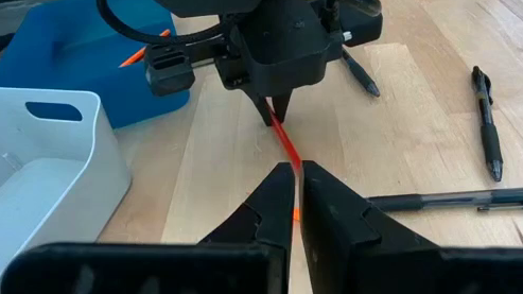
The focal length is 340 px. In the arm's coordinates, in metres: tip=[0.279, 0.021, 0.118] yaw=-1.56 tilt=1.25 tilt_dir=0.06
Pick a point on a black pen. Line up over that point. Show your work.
Black pen: at (480, 78)
Where the gripper would land: below the picture
Gap right in the picture ≈ 0.177 m
Gap up in the picture ≈ 0.200 m
Picture right, in the arm's axes = (cos(yaw), sin(yaw)) = (cos(-1.56), sin(-1.56)) = (0.011, -1.000)
Picture up, in the arm's axes = (-sin(yaw), cos(yaw)) = (1.000, 0.011)
Move = gap right × picture right + gap up × picture up = 0.177 × (0.011, -1.000) + 0.200 × (1.000, 0.011) = (0.202, -0.175) m
Target = tip + move = (0.279, 0.021) + (0.202, -0.175) = (0.481, -0.154) m
Length of the move = √(0.202² + (-0.175)²) = 0.267 m
Lined up to begin with (within 0.02 m)? 0.267 ≥ 0.02, so no
